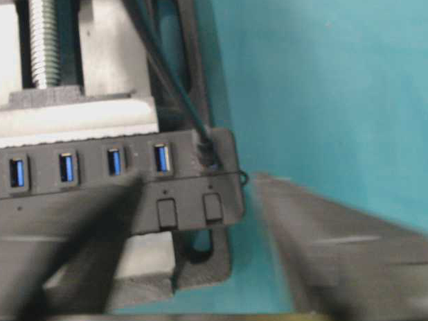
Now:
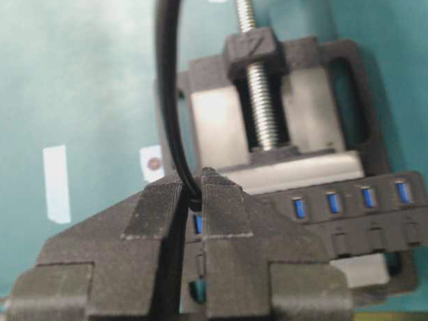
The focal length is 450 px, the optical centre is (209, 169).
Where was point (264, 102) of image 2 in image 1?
[44, 26]
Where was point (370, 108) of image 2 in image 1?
[195, 55]
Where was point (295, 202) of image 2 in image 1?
[63, 159]
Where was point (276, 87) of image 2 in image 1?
[75, 14]
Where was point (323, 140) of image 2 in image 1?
[125, 84]
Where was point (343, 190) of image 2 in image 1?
[131, 147]
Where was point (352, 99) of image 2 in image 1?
[177, 44]
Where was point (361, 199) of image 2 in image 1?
[154, 160]
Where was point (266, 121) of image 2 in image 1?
[44, 51]
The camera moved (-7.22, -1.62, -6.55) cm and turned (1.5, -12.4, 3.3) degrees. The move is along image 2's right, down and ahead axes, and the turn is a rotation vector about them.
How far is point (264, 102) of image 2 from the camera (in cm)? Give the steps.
In image 1: (44, 26)
Lens distortion: small
Without the rotation = (44, 26) rotated by (-1.5, 12.4, -3.3) degrees = (142, 53)
Parallax in x = 142 - 264 = -122 px
Pixels from centre = 142 - 209 = -67 px
Depth = (focal length * move right - pixels from centre * move ahead) / parallax = (450 * (-7.22) - (-67) * (-6.55)) / (-122) = (-3249 - 438.85) / (-122) = -3687.85 / (-122) = 30.2 cm
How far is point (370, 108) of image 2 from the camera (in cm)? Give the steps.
In image 1: (195, 55)
Lens distortion: small
Without the rotation = (195, 55) rotated by (-1.5, 12.4, -3.3) degrees = (287, 64)
Parallax in x = 287 - 370 = -83 px
Pixels from centre = 287 - 209 = 78 px
Depth = (focal length * move right - pixels from centre * move ahead) / parallax = (450 * (-7.22) - 78 * (-6.55)) / (-83) = (-3249 - (-510.9)) / (-83) = -2738.1 / (-83) = 33.0 cm
